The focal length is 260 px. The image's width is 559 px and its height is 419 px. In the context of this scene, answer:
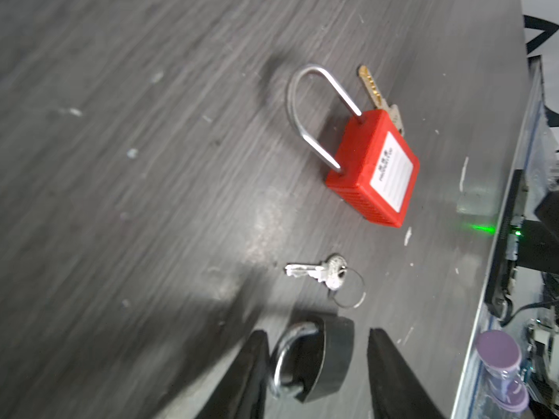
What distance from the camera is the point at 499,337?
286mm

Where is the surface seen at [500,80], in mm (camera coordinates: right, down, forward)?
(264, -144, 272)

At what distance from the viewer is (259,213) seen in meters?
0.104

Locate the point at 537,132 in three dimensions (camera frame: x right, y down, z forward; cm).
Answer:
(46.6, -13.0, 40.5)

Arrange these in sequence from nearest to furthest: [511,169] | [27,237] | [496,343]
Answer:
[27,237]
[496,343]
[511,169]

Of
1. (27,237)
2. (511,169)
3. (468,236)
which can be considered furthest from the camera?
(511,169)

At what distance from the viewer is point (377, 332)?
8.8 cm

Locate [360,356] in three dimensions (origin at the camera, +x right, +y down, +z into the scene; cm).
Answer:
(4.9, 8.2, 15.4)

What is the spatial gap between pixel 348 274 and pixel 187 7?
0.413 ft

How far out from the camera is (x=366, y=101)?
0.134 m

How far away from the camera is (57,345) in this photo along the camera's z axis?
0.075 m

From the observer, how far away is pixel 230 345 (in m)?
0.103

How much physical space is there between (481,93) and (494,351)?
0.275 metres

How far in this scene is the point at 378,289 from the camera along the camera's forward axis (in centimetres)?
15.9

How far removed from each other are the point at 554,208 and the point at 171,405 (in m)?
0.200

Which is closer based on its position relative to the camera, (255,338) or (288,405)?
(255,338)

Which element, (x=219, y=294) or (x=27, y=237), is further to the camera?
(x=219, y=294)

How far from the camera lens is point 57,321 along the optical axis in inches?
2.94

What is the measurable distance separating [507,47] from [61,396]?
17.99 inches

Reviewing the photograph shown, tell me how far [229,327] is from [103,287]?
4.3 centimetres

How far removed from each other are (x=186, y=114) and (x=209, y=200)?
1.04 inches

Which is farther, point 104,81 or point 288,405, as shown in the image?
point 288,405

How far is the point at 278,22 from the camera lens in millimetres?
99
